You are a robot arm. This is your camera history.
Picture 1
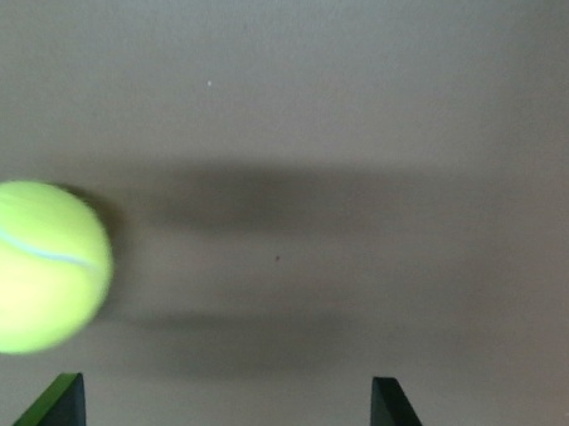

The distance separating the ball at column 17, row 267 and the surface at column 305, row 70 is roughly 0.135 m.
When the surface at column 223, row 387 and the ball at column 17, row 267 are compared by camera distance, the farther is the surface at column 223, row 387.
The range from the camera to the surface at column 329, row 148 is 0.214 m.
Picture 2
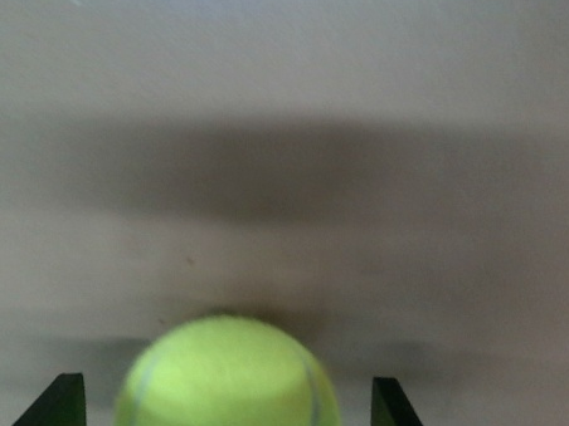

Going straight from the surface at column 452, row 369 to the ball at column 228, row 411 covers 0.086 m.
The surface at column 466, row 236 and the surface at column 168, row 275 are 0.097 m apart.
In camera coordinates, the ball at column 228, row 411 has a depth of 0.130 m.
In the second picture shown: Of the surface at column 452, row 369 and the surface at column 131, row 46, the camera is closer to the surface at column 131, row 46.
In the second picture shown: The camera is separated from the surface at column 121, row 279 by 0.163 m.
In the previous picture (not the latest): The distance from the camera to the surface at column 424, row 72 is 0.205 m.
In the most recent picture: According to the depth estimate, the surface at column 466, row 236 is 0.155 m from the camera.
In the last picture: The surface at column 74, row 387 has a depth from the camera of 0.140 m.
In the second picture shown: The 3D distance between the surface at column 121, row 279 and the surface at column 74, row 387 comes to 0.037 m.
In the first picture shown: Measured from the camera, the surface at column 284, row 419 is 0.258 m away.
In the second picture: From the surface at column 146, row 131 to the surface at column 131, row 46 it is 0.024 m.
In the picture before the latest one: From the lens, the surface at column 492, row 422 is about 0.261 m away.
